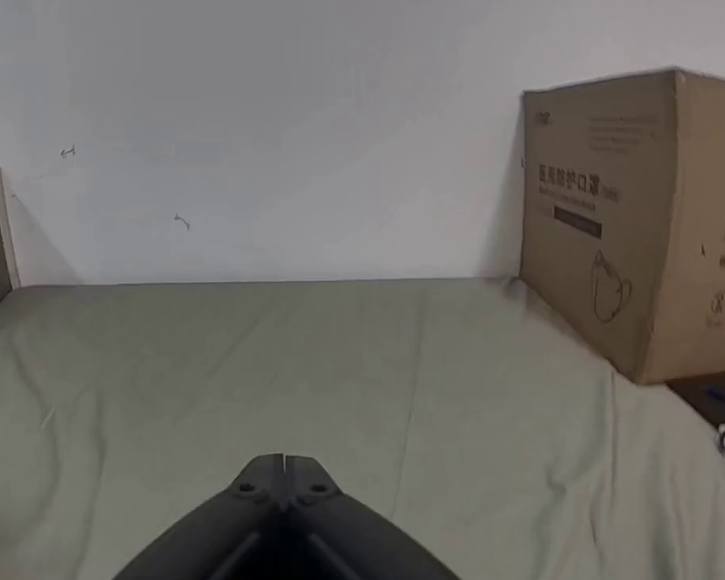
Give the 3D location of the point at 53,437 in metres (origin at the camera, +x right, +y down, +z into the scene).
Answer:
(-0.410, 0.210, 0.499)

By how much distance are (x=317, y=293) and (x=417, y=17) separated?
0.75 metres

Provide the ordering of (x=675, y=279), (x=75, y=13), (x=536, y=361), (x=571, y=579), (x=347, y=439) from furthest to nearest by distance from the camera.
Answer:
1. (x=75, y=13)
2. (x=536, y=361)
3. (x=675, y=279)
4. (x=347, y=439)
5. (x=571, y=579)

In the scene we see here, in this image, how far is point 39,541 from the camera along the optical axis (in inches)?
13.29

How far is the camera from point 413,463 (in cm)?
52.5

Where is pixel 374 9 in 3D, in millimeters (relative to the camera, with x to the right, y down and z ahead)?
(55, -703, 1013)

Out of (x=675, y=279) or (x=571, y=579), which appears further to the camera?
(x=675, y=279)

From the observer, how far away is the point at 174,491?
44.8 cm

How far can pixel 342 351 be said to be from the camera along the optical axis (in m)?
0.81

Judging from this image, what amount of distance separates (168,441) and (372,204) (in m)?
0.81

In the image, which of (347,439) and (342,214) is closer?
(347,439)

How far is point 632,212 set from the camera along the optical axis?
2.301 ft

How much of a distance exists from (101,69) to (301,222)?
27.76 inches

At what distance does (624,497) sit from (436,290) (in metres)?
0.73

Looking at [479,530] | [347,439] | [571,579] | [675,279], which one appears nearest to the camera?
[571,579]

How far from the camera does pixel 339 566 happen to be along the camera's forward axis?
66mm

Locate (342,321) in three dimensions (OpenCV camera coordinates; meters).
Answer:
(-0.039, 0.064, 0.935)

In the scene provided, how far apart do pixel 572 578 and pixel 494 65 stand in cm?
112.2

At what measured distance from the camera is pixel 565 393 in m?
0.67

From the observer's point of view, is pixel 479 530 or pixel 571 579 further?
pixel 479 530

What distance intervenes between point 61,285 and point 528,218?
4.397 ft

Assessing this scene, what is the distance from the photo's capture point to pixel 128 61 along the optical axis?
3.267ft

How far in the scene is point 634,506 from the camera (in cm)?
42.9
